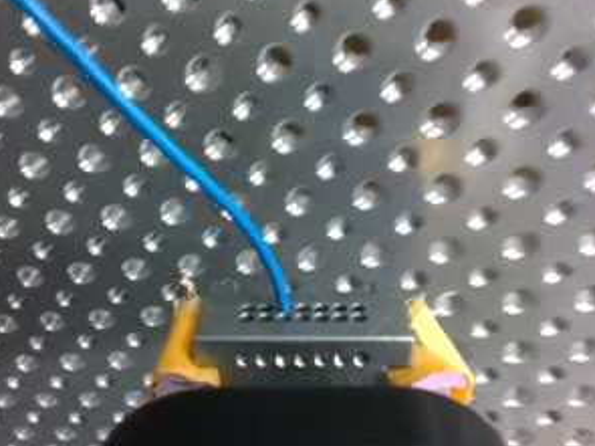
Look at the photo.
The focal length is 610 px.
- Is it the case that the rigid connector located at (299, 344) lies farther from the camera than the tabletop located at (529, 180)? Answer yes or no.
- no
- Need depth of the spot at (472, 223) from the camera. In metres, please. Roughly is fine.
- The spot at (472, 223) sits about 0.17 metres away.
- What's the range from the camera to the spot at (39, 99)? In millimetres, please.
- Around 173 millimetres.
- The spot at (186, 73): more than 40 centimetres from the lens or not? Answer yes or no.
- no
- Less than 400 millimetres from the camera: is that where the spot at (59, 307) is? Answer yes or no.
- yes
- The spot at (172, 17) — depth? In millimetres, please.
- That's 154 millimetres.
